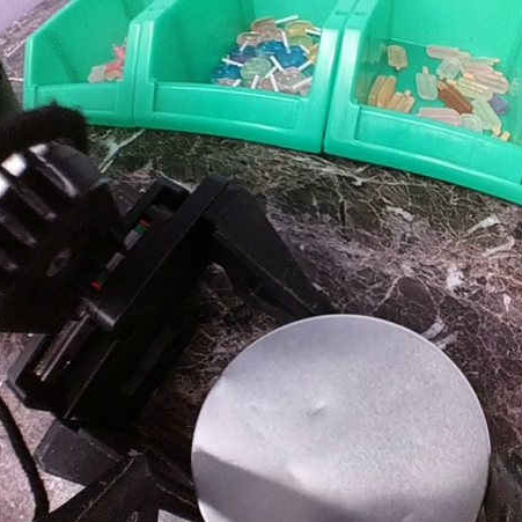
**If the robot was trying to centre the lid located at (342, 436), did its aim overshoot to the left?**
yes

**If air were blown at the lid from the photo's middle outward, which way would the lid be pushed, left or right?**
right

